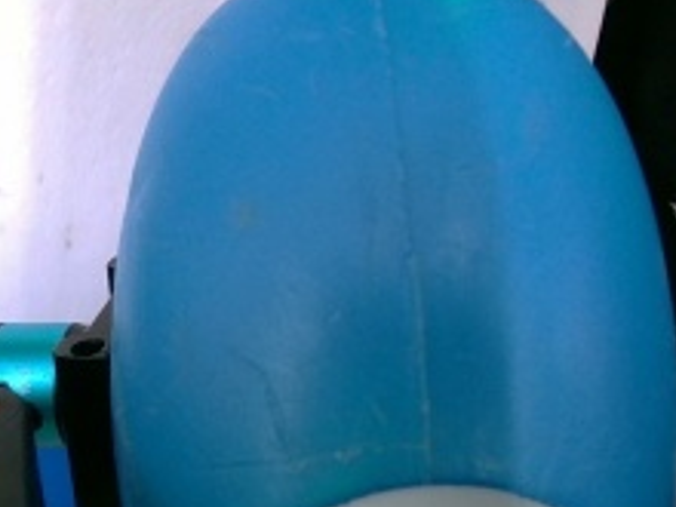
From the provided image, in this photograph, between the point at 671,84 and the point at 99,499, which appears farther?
the point at 671,84

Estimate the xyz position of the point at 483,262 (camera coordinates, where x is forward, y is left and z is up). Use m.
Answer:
(0.066, -0.014, -0.001)

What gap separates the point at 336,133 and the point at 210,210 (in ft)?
0.050

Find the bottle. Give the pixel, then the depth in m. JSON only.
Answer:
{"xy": [394, 244], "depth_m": 0.066}

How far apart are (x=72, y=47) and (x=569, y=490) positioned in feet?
0.892

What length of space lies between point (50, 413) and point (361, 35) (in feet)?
0.197

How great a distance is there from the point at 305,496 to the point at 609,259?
0.039 m

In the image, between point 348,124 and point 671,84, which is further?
point 671,84

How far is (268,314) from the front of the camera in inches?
2.54

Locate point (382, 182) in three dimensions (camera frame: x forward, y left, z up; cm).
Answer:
(6.8, -0.4, 0.7)

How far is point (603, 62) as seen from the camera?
1.283 feet

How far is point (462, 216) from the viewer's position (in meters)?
0.067

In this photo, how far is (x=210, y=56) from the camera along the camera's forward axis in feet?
0.257

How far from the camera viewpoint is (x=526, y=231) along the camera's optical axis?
2.66 inches

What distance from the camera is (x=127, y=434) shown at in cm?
6.9

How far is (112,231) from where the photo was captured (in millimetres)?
300

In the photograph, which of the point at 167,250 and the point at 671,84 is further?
the point at 671,84

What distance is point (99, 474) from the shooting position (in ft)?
0.278
